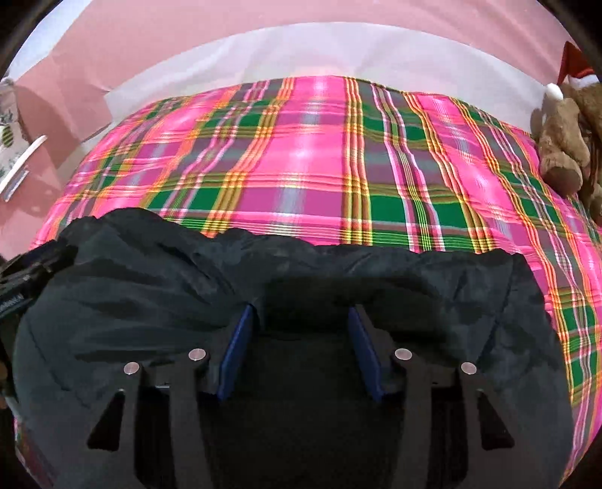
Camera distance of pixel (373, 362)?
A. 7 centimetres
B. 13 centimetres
A
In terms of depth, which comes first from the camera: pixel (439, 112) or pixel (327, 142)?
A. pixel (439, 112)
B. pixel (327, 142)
B
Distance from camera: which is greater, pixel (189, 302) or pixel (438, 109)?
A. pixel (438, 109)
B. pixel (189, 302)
A
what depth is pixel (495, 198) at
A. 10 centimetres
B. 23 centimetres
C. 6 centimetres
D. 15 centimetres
B
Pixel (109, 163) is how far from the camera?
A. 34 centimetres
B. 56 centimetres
A
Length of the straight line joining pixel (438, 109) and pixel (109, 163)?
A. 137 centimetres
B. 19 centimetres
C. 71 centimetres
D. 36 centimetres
C
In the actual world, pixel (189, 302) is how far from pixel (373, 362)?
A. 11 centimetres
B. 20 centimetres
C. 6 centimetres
A
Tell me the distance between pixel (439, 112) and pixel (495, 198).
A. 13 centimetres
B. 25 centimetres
B
